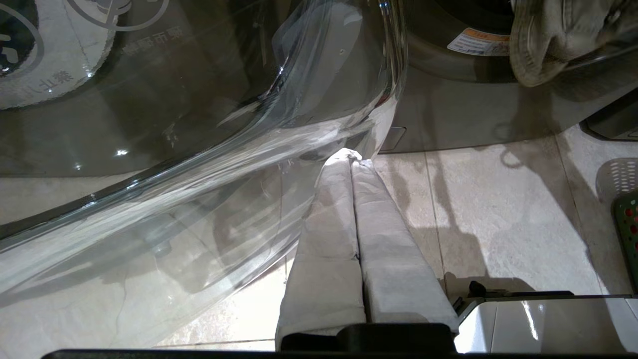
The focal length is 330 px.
1. Give me the range from the camera to pixel (457, 203). A rough figure will do.
728 mm.
2. How far is pixel (609, 49) to pixel (505, 108)? A rough figure will do.
160 mm.
3. At what distance from the camera does pixel (505, 108) appear? A rough figure will do.
585 mm.
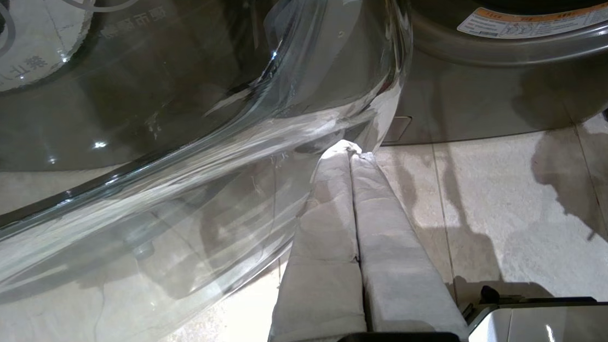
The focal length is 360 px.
4. Give me the range from the camera to pixel (468, 199). A rough figure will do.
718 mm.
5. How far is pixel (499, 34) to pixel (113, 317)? A rough figure will do.
771 mm.
6. At what distance from the camera does pixel (463, 222) appear? A rough figure will do.
703 mm.
